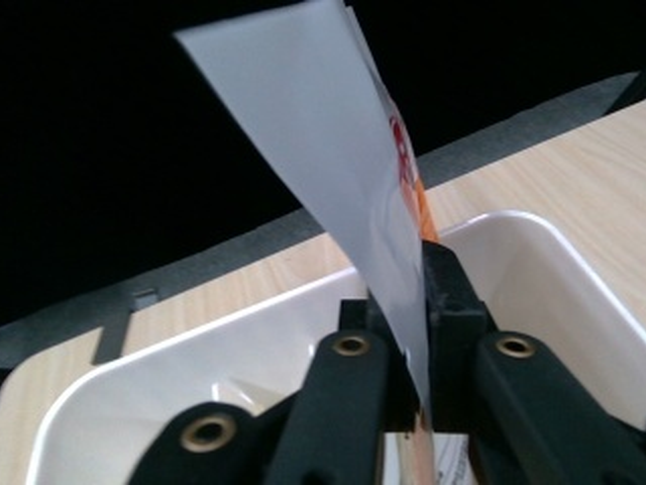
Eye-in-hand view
[request] Tell me how far into the scene the spot at pixel (610,342) sits, measured from the camera.
[reply] 0.162 m
[request] What's the range from the camera to the tray seen at (544,231)?
[reply] 0.185 m
[request] Pick the farther one: the spot at pixel (475,197) or the spot at pixel (114,259).
[reply] the spot at pixel (114,259)
[request] Roughly how far is the spot at pixel (114,259) from the tray seen at (544,231) in the actual scene?
[reply] 1.117 m
[request] The spot at pixel (99,348) further away than the spot at pixel (108,283)?
[reply] no
[request] Tell me the distance from the camera to the spot at pixel (59,328).
[reply] 1.290 m
